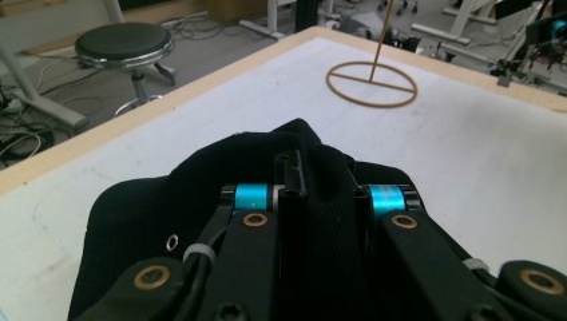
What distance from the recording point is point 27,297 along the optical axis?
226 millimetres

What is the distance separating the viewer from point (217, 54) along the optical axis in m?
2.01

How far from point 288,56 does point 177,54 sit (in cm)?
166.0

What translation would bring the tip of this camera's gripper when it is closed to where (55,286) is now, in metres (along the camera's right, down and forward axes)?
(-0.194, 0.097, 0.120)

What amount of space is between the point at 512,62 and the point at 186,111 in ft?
5.09

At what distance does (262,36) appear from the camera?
7.490ft

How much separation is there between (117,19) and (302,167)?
6.367 feet

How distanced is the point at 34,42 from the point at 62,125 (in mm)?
455

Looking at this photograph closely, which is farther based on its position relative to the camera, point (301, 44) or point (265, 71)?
point (301, 44)

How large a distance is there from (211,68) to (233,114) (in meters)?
1.55

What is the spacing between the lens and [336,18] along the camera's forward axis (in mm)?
2584

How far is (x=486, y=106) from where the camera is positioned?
474mm

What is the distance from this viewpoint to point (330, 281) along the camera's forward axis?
0.247ft

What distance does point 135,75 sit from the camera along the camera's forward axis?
110.7 cm

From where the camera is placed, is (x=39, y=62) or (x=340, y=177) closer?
(x=340, y=177)

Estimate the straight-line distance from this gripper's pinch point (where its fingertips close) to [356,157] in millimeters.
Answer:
269

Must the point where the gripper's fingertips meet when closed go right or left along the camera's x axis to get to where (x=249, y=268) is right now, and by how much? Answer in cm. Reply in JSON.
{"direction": "left", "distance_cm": 1.7}

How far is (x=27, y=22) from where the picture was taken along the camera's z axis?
1.37 meters

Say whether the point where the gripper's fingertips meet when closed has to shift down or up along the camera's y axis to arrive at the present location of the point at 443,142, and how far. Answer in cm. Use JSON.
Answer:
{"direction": "up", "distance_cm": 3.0}

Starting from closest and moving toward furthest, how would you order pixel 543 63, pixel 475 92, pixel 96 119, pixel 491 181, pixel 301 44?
pixel 491 181
pixel 475 92
pixel 301 44
pixel 96 119
pixel 543 63

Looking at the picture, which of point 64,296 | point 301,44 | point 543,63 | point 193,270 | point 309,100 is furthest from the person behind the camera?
point 543,63

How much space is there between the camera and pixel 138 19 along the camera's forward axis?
2277 mm

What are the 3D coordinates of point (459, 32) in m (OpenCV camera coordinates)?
(1.487, -1.062, 2.408)

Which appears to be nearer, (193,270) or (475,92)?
(193,270)

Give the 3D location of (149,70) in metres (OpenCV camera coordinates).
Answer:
(-0.826, -0.553, 1.790)

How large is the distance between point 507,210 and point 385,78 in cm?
30.8

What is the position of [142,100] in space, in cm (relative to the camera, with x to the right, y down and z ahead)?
(-56.5, -23.6, 116.8)
